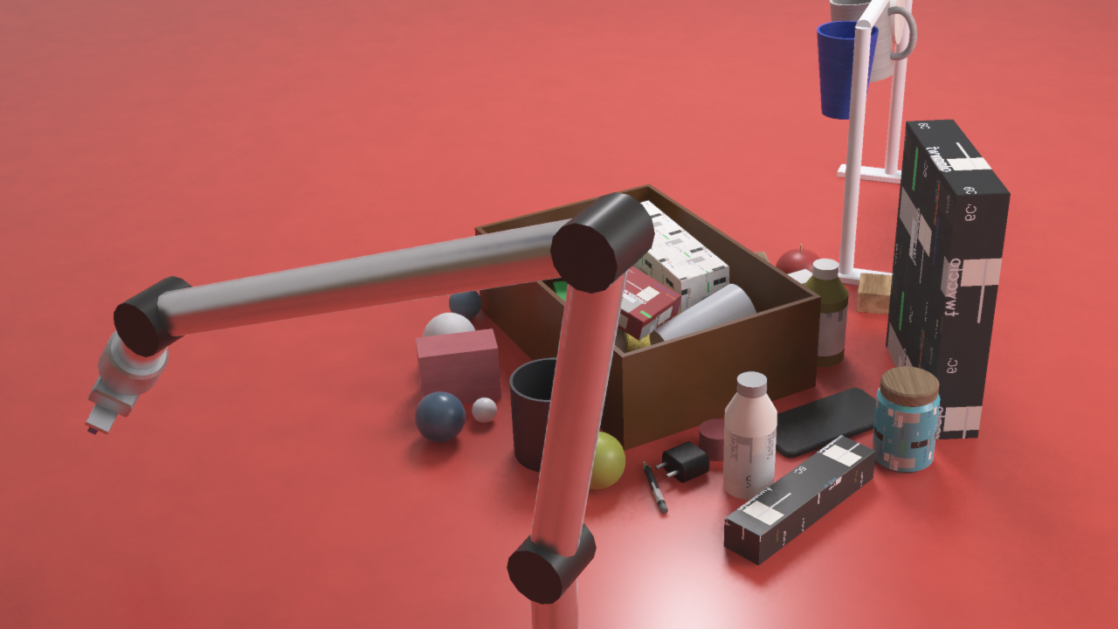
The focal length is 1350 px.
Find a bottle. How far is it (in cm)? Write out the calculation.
Location: (830, 311)
Edges: (821, 258), (838, 364)
Apparent size = √((838 - 821)² + (364 - 258)²) = 107 px
True size ≈ 13.3 cm
Distance = focal length × true size / apparent size = 1350 × 13.3 / 107 = 167.8 cm
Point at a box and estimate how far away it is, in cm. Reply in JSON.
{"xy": [947, 268], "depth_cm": 138.7}
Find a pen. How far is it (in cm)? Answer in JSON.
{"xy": [655, 488], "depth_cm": 141.3}
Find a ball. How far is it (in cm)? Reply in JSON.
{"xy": [465, 304], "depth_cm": 173.9}
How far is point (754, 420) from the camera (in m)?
1.360
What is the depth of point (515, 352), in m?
1.686
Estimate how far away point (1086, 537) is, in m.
1.329
